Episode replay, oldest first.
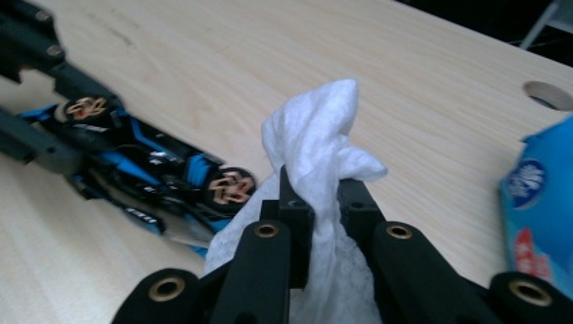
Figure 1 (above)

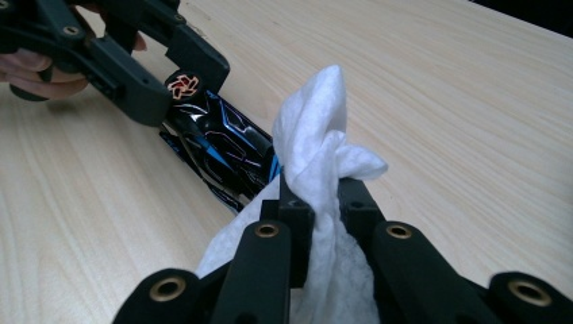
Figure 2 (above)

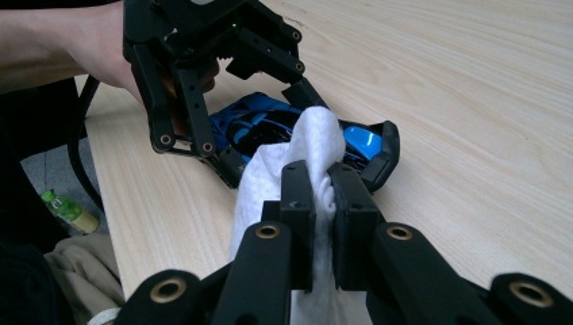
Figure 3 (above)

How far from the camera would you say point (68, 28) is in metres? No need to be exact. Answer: 0.19 m
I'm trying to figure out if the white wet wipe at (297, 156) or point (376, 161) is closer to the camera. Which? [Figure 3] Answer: the white wet wipe at (297, 156)
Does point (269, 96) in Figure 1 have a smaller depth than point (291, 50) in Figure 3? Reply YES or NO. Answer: NO
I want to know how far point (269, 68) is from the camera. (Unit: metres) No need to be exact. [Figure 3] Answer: 0.20 m
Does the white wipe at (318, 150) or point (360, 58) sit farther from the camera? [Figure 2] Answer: point (360, 58)
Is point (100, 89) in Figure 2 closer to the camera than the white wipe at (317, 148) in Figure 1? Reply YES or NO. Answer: NO
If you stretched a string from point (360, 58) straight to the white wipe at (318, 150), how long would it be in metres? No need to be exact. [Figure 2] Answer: 0.24 m
